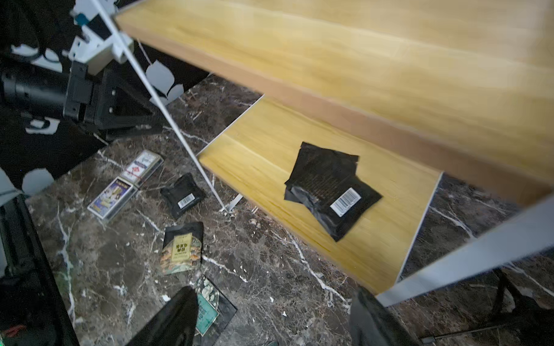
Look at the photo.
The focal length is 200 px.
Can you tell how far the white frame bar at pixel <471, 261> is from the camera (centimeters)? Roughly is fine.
9 cm.
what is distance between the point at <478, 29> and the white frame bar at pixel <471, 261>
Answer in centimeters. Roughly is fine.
roughly 10 cm
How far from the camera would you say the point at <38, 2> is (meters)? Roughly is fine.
Depth: 0.40 m.
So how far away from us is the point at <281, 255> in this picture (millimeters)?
379 mm, roughly.
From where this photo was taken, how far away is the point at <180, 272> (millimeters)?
Maybe 372 mm.
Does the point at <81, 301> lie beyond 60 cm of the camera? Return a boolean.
False
